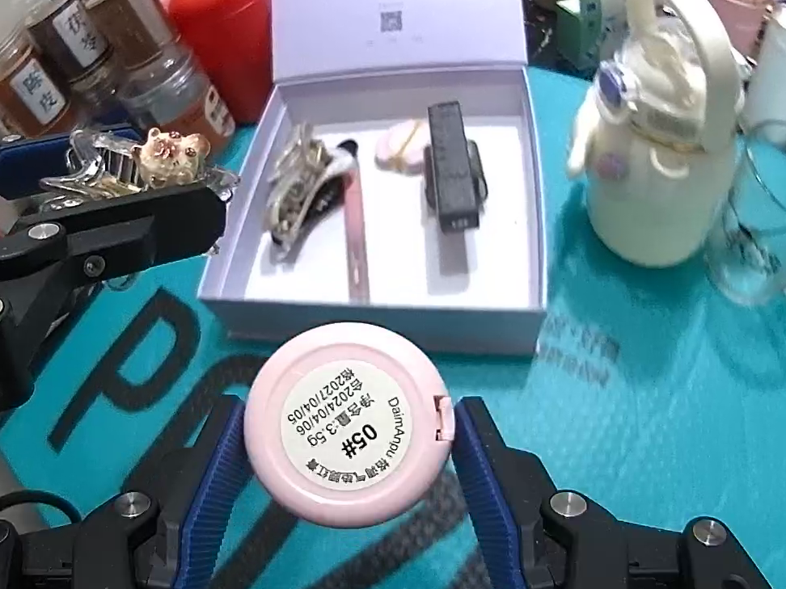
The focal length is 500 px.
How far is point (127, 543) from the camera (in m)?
0.067
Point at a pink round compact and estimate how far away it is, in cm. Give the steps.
Position in the image: (349, 414)
Edge pixels: (262, 366), (432, 482)
Size in the image = √((432 - 262)² + (482 - 366)²) = 206 px
Physical size ≈ 4.7 cm
Depth = focal length · physical size / size in the image = 500 · 4.7 / 206 = 11.4 cm
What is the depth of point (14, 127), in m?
0.418
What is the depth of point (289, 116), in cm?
45.0
